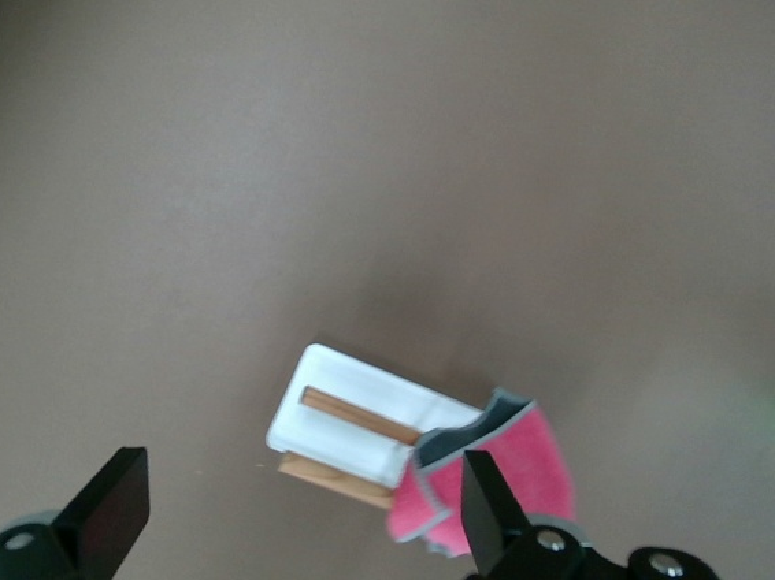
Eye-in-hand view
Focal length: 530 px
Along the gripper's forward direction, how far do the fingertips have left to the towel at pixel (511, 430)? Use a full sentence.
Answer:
The remaining forward travel before the fingers are even with the towel at pixel (511, 430) is 255 mm.
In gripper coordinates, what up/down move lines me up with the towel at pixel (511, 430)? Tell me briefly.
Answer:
Move 100 mm down.
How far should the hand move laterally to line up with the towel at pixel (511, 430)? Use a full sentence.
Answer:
For the fingers to line up with the towel at pixel (511, 430), the hand should shift 147 mm to the right.
